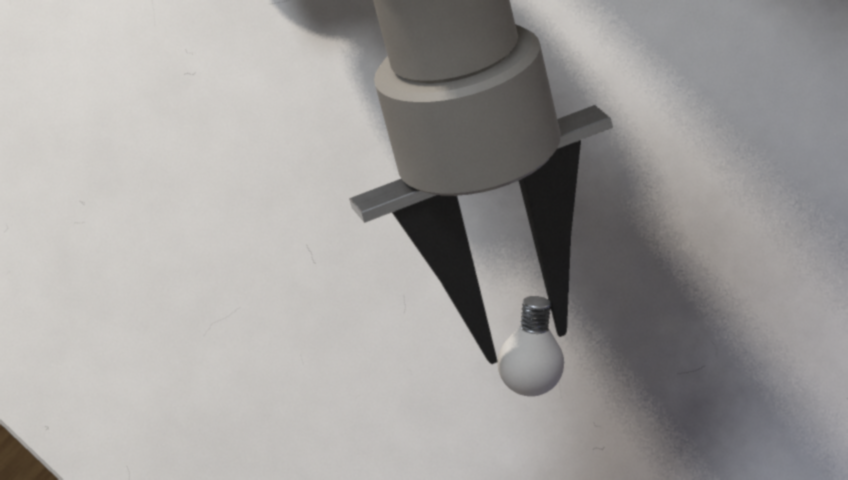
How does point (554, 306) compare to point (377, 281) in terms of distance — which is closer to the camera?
point (554, 306)

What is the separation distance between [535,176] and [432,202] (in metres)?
0.051

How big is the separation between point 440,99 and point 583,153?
0.361m

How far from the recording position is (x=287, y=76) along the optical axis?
4.588 ft

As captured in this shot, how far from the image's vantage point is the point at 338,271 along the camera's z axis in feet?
4.510

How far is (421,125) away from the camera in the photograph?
3.447 feet

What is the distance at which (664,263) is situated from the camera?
1377mm

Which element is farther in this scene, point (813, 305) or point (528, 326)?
point (813, 305)

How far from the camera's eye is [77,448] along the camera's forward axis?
135.2 cm

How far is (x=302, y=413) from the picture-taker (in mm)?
1358

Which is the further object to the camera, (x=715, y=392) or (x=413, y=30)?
(x=715, y=392)

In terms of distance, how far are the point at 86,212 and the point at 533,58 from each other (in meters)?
0.411

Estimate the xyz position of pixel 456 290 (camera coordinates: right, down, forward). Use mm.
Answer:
(15, 23, 1113)

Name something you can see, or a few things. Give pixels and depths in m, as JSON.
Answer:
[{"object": "bulb", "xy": [531, 352], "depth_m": 1.133}]

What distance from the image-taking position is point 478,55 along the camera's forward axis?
1042 millimetres

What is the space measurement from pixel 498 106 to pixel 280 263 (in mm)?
358

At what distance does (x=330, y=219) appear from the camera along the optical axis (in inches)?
54.37

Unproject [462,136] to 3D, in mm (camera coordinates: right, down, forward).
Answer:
(17, -45, 1048)
